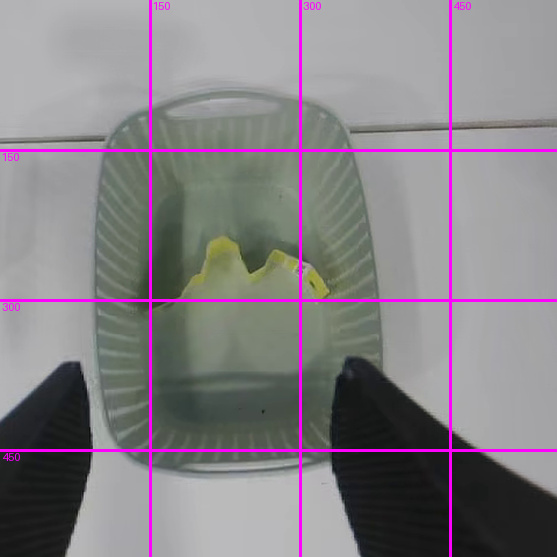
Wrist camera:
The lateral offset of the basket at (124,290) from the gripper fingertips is 4.8 centimetres left.
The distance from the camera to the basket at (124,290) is 35.7 centimetres.
